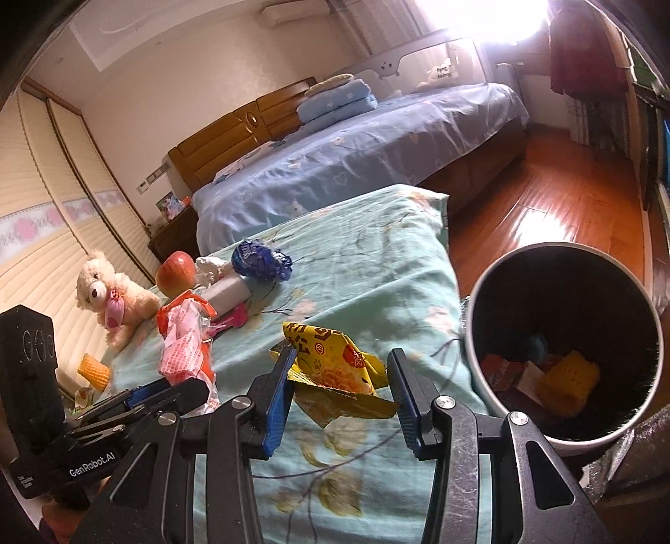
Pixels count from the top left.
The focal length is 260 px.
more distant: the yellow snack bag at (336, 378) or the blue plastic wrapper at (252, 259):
the blue plastic wrapper
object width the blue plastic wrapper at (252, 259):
4.2 cm
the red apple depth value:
40.6 cm
